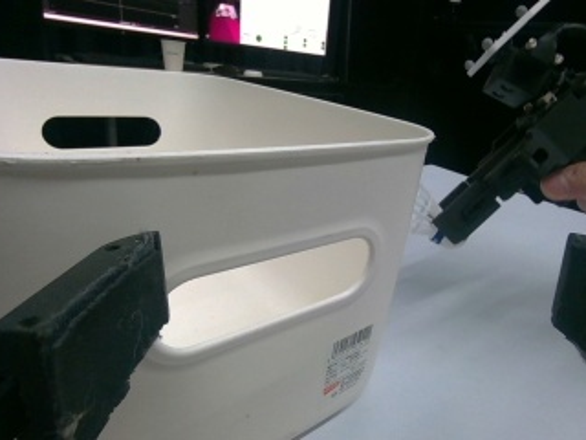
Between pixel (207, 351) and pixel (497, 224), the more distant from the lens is pixel (497, 224).
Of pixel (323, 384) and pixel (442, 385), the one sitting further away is pixel (442, 385).
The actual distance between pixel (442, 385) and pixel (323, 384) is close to 0.091 metres.
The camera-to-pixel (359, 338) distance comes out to 0.189 metres.
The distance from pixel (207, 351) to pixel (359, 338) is 0.082 metres.
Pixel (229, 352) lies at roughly 0.141 metres from the camera.
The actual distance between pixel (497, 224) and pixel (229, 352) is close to 0.435 metres.
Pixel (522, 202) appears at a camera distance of 0.563 metres.
